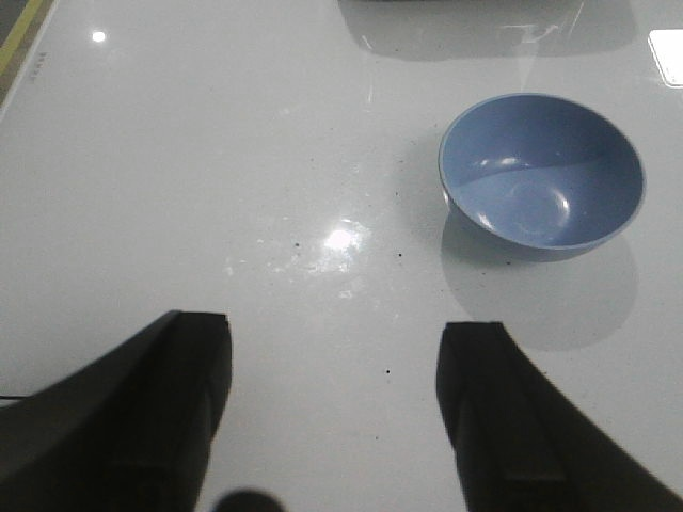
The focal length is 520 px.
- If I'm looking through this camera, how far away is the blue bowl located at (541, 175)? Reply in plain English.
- Relative to the camera, the blue bowl located at (541, 175) sits at a depth of 40.8 centimeters.
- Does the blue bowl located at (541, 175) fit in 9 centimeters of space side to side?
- no
